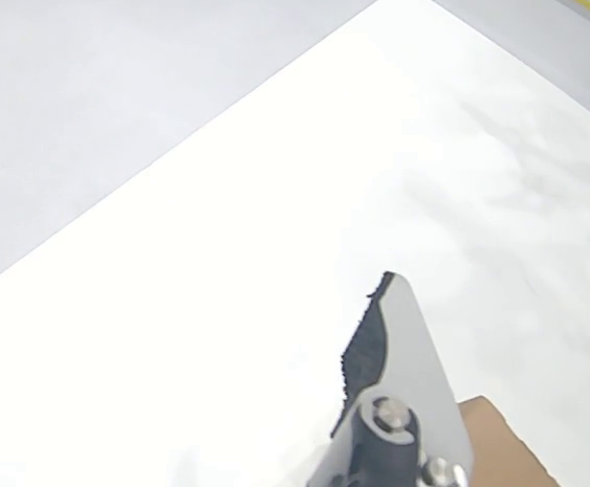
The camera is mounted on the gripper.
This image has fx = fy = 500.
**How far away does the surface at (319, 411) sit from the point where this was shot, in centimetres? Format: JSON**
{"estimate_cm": 34.5}

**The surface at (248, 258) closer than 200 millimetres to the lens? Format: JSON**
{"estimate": false}

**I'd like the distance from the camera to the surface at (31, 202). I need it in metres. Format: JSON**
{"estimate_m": 0.994}

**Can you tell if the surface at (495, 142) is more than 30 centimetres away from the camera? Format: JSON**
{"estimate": true}

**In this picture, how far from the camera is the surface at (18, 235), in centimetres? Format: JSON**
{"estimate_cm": 94.0}

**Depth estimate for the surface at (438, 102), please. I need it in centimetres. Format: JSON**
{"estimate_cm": 61.6}

